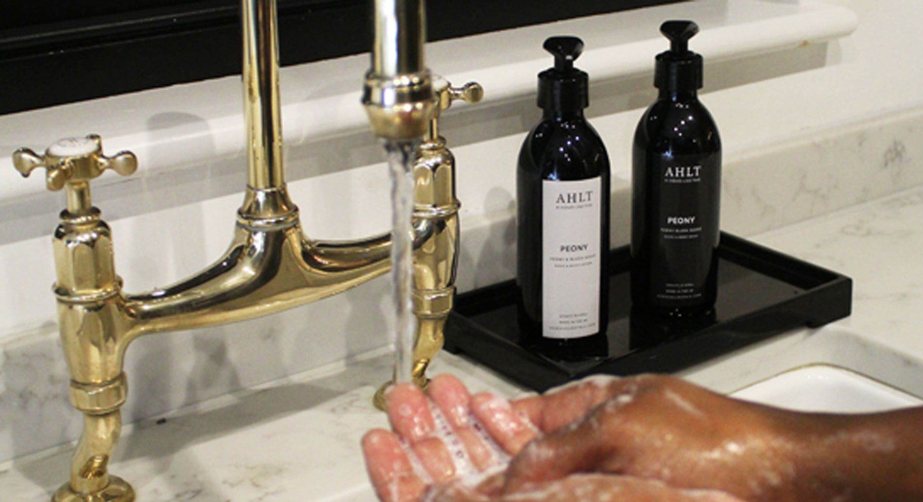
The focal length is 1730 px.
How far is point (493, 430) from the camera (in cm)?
89.6
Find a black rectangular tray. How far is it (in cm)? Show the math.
Pixel: (655, 349)
Opposite edges: (447, 349), (849, 288)
Size in the image = sqrt((849 - 447)^2 + (349 - 288)^2) = 407 px
Actual size ≈ 27.3 cm
Depth = focal length * actual size / size in the image = 1730 * 27.3 / 407 = 116.0 cm
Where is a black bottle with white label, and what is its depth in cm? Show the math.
Pixel: (563, 217)
Opposite edges: (560, 37), (566, 358)
Size in the image = sqrt((566 - 560)^2 + (358 - 37)^2) = 321 px
Actual size ≈ 20.3 cm
Depth = focal length * actual size / size in the image = 1730 * 20.3 / 321 = 109.4 cm
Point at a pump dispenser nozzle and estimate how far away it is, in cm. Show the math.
Pixel: (563, 78)
Opposite edges: (563, 111), (564, 37)
Size in the image = sqrt((564 - 563)^2 + (111 - 37)^2) = 74 px
Actual size ≈ 4.6 cm
Depth = focal length * actual size / size in the image = 1730 * 4.6 / 74 = 107.5 cm
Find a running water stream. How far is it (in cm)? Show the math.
Pixel: (403, 254)
Opposite edges: (401, 141), (404, 381)
Size in the image = sqrt((404 - 401)^2 + (381 - 141)^2) = 240 px
Actual size ≈ 12.2 cm
Depth = focal length * actual size / size in the image = 1730 * 12.2 / 240 = 87.9 cm
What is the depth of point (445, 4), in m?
1.221
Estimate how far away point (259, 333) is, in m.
1.114
